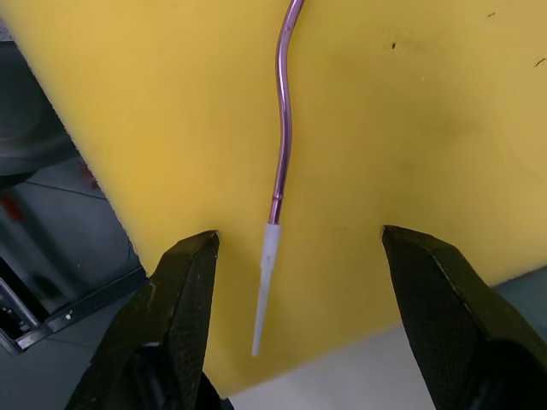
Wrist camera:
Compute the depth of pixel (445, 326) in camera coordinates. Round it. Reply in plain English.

It's 7 centimeters away.

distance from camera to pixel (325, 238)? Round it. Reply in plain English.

Looks like 10 centimeters.

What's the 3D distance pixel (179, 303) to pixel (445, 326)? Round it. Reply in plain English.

~5 centimeters

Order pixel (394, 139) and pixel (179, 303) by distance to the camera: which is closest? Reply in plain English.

Pixel (179, 303) is closer.

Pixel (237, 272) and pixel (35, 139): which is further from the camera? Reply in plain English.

Farther: pixel (35, 139)

